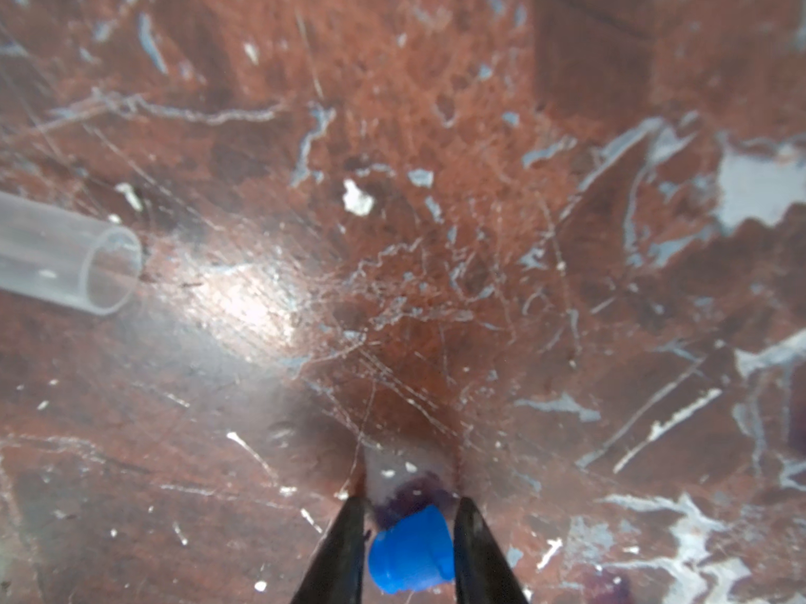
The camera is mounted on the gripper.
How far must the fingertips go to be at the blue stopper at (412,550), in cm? About 0.8 centimeters
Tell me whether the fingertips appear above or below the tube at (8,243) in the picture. Below
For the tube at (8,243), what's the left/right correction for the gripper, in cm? Left by 7.6 centimeters
